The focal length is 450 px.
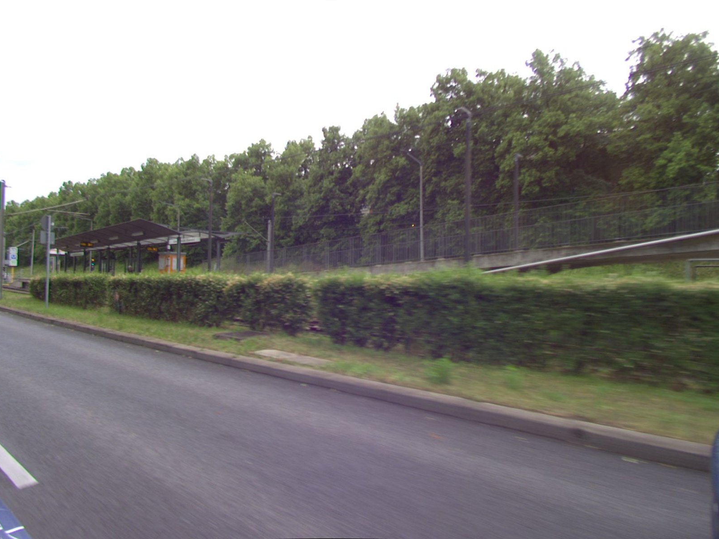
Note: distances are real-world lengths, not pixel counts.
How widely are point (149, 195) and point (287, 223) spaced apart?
108 ft

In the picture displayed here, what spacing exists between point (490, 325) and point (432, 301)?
1.33m

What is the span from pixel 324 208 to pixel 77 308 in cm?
3234

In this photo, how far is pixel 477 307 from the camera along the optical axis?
6.71m

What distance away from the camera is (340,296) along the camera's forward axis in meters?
8.63

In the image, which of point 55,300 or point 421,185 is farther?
point 421,185

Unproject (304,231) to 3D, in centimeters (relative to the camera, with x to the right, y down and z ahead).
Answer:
(-632, -412, 5051)

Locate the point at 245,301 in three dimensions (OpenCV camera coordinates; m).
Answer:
(-2.66, 0.71, 10.29)

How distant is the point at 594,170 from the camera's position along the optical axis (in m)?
40.8

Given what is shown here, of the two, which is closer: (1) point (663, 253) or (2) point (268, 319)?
(2) point (268, 319)

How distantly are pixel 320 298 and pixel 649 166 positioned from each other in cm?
3229

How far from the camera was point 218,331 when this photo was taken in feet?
31.7

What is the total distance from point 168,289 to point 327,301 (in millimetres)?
6364

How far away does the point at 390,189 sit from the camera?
4225 cm

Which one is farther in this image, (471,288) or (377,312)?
(377,312)

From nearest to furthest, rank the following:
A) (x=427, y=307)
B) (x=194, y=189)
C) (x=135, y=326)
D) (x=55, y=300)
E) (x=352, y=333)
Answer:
(x=427, y=307), (x=352, y=333), (x=135, y=326), (x=55, y=300), (x=194, y=189)

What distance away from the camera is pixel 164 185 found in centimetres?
6802

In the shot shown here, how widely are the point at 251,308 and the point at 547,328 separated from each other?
20.9ft

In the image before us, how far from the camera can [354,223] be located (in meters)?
48.5

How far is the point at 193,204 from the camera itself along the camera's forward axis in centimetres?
6225

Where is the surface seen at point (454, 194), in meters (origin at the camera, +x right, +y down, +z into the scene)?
(8.04, -6.15, 38.51)

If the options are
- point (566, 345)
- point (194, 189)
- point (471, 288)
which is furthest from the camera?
point (194, 189)

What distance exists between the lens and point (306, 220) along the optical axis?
48060 millimetres
